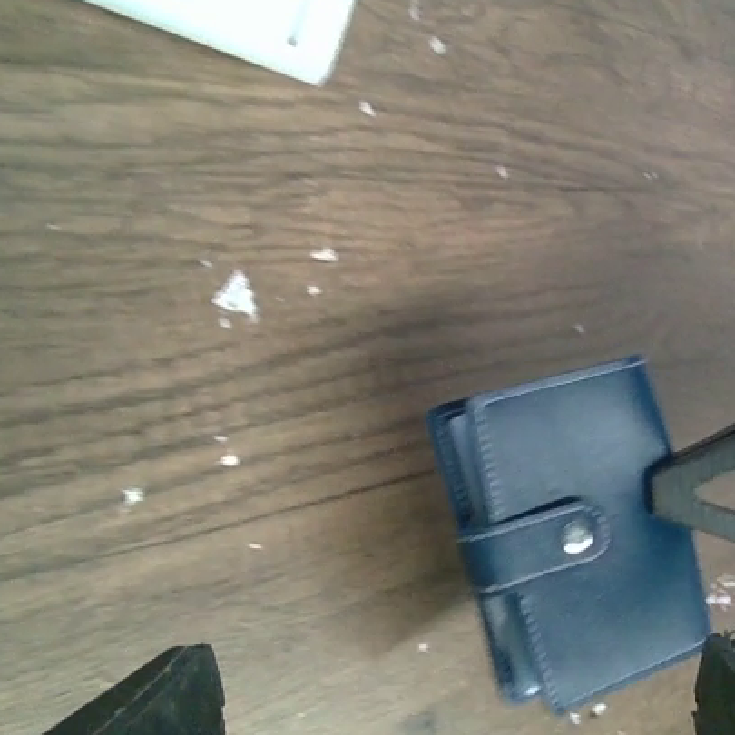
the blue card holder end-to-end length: 4.0 in.
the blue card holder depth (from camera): 9.0 in.
